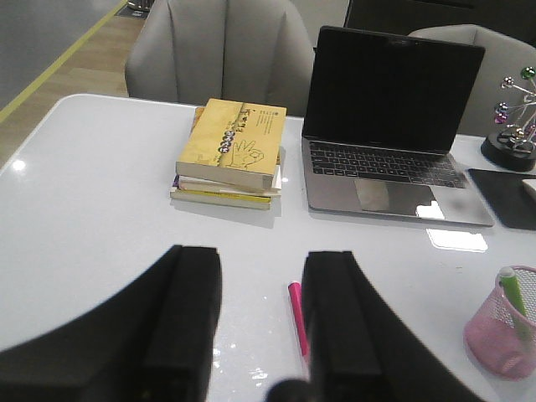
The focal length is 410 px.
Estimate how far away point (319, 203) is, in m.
0.648
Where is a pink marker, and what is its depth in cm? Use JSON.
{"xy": [295, 288], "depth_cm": 50.3}
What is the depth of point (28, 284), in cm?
48.1
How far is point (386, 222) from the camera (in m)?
0.646
